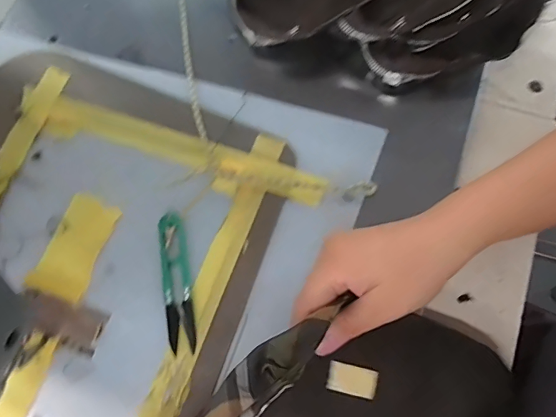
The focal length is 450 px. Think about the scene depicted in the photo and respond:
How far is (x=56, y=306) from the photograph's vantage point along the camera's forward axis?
34.7cm

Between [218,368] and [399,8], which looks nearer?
[218,368]

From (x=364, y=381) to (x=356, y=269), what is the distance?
8.0 cm

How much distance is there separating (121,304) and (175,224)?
2.84 inches

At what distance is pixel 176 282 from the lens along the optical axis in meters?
0.34

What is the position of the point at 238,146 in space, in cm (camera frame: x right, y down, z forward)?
(-3.3, -5.2, 38.1)

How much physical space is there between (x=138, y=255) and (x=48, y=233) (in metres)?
0.08

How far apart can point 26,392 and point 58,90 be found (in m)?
0.25

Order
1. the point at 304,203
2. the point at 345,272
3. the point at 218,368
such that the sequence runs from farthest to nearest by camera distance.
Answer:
1. the point at 304,203
2. the point at 218,368
3. the point at 345,272

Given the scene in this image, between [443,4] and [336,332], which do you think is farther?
[443,4]

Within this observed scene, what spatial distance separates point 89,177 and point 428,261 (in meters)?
0.28

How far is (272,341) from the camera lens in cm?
24.7

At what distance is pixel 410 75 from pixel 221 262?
0.704ft

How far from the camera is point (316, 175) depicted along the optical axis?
365mm

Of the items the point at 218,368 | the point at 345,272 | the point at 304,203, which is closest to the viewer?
the point at 345,272

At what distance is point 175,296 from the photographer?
342mm

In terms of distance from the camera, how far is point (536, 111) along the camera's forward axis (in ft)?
1.27

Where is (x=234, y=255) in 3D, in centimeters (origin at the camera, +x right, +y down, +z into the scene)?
(-3.3, 3.7, 35.2)

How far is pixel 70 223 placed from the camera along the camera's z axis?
371 millimetres

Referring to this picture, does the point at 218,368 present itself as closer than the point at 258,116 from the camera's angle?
Yes

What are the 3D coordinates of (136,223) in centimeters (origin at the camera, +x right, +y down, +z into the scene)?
(-11.3, 1.2, 36.6)

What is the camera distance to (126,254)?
36.0 cm

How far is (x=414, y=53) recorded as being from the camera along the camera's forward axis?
0.38 meters
